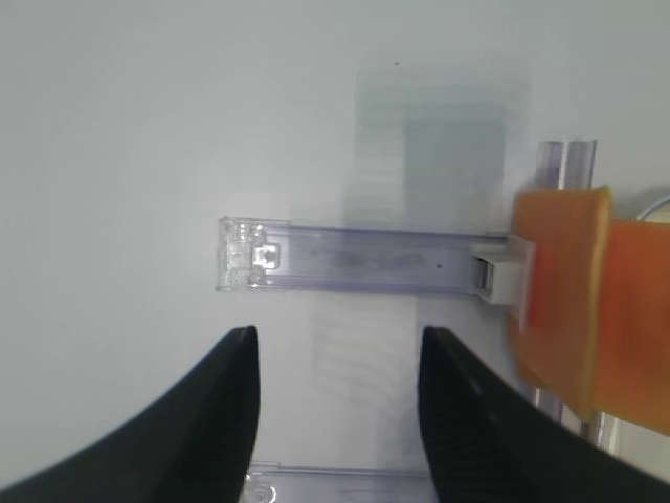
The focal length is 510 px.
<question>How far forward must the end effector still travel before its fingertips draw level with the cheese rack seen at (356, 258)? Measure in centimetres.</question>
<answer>15.1</answer>
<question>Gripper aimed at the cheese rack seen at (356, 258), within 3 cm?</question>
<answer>nope</answer>
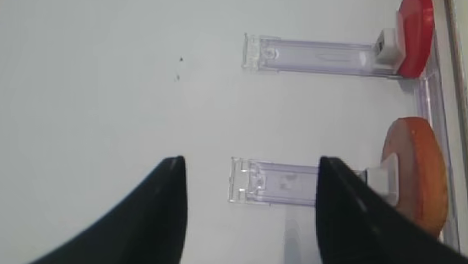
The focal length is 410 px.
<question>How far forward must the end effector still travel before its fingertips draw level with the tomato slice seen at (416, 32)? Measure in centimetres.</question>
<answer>22.8</answer>
